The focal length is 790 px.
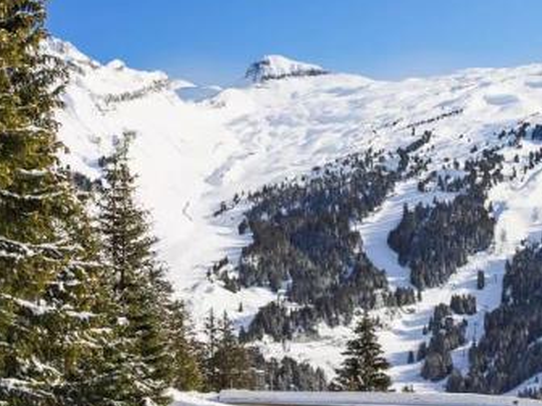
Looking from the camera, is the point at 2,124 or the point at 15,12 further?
the point at 15,12

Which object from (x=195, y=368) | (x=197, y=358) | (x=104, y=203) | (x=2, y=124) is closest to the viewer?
(x=2, y=124)

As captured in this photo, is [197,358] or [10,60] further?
[197,358]

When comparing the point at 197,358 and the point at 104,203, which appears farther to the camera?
the point at 197,358

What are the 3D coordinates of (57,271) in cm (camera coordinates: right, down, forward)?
(-302, 98, 1154)

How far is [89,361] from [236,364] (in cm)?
4683

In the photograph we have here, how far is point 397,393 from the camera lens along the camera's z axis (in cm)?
4277

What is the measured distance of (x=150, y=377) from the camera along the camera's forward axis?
27.5 m

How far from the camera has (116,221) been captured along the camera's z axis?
93.3 ft

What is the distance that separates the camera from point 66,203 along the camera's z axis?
12.1 m

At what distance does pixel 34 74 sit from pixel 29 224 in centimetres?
290

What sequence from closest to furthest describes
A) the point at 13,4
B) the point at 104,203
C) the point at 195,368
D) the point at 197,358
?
the point at 13,4
the point at 104,203
the point at 195,368
the point at 197,358

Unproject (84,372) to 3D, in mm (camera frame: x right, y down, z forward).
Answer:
(-4567, 4210, 19835)

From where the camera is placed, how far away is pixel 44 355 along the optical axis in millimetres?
11804

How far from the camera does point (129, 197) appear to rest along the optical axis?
95.1 feet

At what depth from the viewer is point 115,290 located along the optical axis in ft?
87.6

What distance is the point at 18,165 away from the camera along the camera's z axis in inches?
444

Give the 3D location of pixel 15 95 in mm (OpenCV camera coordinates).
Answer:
(-3452, -1451, 11164)

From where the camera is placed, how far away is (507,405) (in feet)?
125

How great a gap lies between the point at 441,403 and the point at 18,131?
3328 centimetres

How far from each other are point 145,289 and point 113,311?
5590 millimetres

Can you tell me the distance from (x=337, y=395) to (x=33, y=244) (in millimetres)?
34479

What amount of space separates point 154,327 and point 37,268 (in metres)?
18.1
